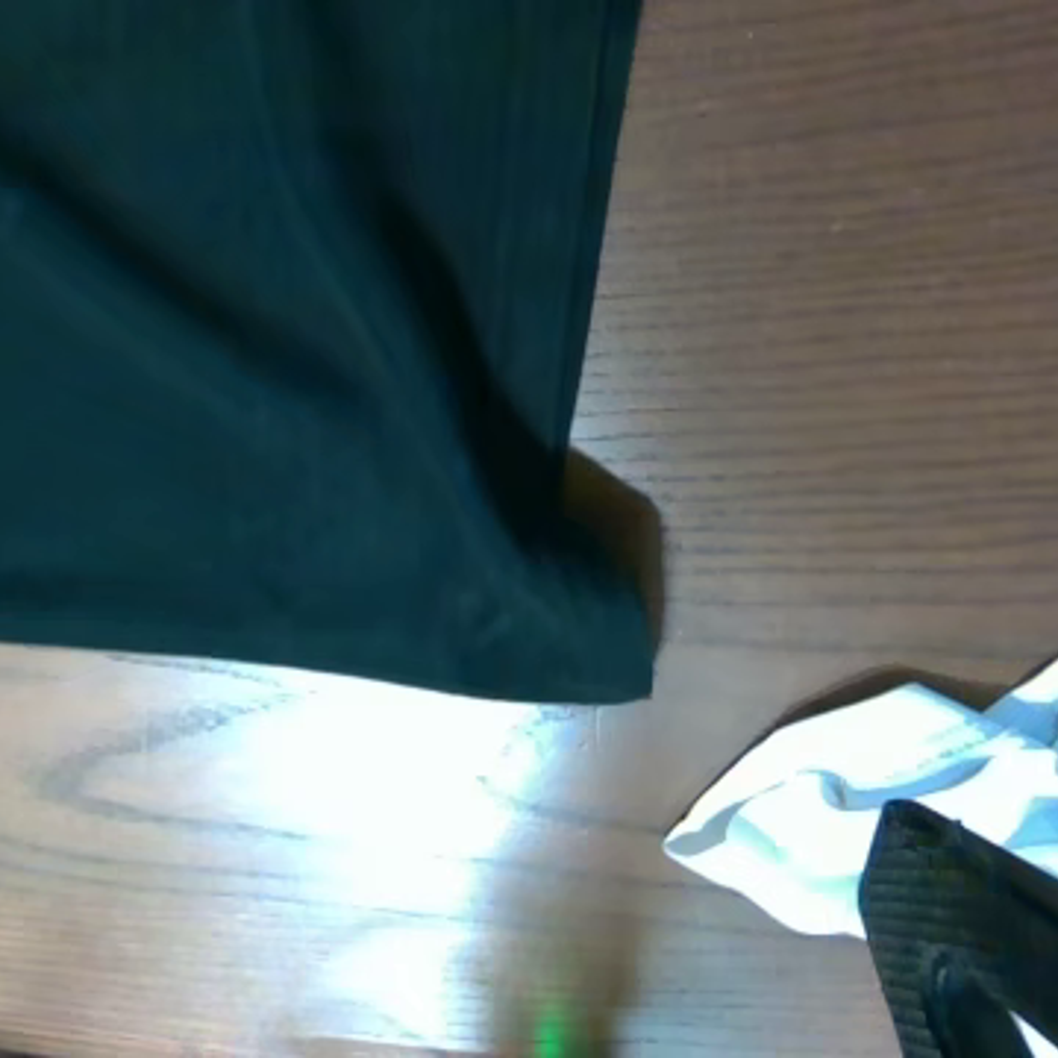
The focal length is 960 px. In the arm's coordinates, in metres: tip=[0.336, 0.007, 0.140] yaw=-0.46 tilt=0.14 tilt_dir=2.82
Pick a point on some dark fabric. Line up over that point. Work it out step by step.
Dark fabric: pixel (24, 321)
Where the gripper would land: (485, 399)
Gap right in the picture ≈ -0.119 m
Gap up in the picture ≈ 0.013 m
Picture right, in the arm's axes = (cos(yaw), sin(yaw)) = (cos(-0.46), sin(-0.46)) = (0.896, -0.444)
Picture up, in the arm's axes = (-sin(yaw), cos(yaw)) = (0.444, 0.896)
Move = gap right * picture right + gap up * picture up = -0.119 * (0.896, -0.444) + 0.013 * (0.444, 0.896) = (-0.101, 0.064) m
Goal = tip + move = (0.336, 0.007) + (-0.101, 0.064) = (0.235, 0.071) m
Length of the move = sqrt((-0.101)^2 + 0.064^2) = 0.120 m
Already lined up (within 0.02 m)? 0.120 >= 0.02, so no
